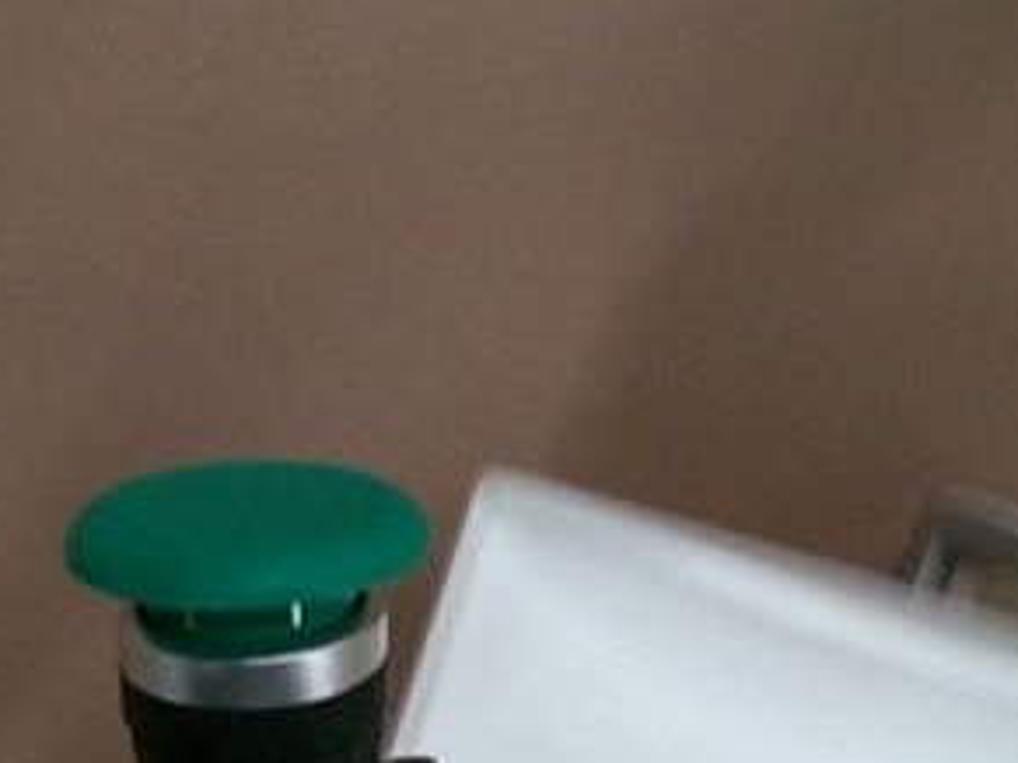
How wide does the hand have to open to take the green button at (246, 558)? 3.7cm
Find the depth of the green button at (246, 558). 13.5cm
